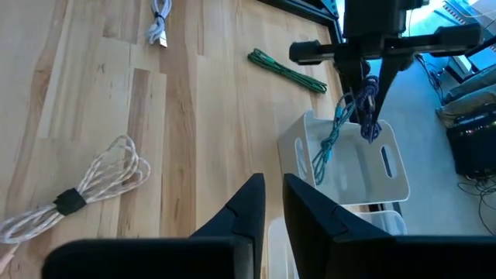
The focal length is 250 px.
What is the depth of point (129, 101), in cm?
32.9
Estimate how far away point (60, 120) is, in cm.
28.6
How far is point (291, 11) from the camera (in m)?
0.552
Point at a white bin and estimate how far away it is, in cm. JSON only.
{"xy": [366, 180], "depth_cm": 46.7}
